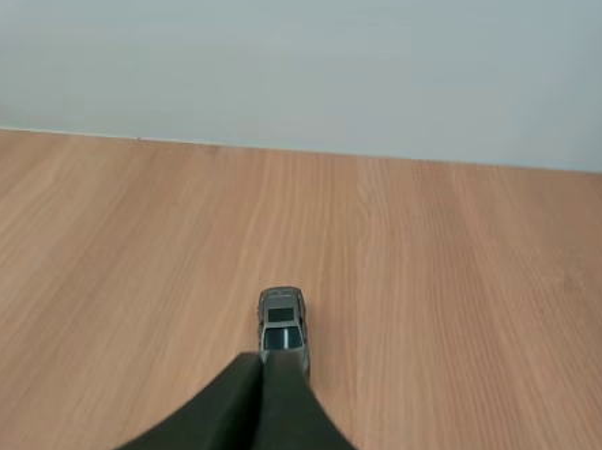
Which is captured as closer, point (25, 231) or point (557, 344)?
point (557, 344)

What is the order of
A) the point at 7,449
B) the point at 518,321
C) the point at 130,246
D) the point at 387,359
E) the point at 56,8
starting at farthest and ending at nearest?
the point at 56,8
the point at 130,246
the point at 518,321
the point at 387,359
the point at 7,449

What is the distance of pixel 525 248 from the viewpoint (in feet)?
1.232

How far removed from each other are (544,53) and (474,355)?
269 millimetres

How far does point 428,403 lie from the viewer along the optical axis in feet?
0.866

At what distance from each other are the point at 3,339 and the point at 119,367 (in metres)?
0.069

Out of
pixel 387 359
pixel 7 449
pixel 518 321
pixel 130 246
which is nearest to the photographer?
pixel 7 449

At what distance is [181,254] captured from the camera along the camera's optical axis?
0.357m

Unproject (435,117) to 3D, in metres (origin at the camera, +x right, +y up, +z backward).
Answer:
(0.118, 0.094, -0.459)

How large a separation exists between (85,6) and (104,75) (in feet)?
0.187

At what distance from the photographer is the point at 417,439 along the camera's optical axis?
0.812ft

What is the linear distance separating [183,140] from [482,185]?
0.272 metres

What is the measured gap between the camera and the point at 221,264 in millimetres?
350

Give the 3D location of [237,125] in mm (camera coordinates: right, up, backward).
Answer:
(-57, 90, -480)

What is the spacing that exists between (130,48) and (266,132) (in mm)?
133

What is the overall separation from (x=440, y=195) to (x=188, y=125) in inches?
9.16

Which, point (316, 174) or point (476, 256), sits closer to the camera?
point (476, 256)

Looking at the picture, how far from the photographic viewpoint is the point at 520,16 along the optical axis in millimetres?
406

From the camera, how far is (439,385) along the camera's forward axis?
27.4 cm

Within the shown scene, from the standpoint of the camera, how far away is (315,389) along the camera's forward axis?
0.270 meters

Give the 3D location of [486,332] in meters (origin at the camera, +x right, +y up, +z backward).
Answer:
(0.110, -0.064, -0.305)

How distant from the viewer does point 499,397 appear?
0.268 meters

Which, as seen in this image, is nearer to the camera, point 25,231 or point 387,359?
point 387,359
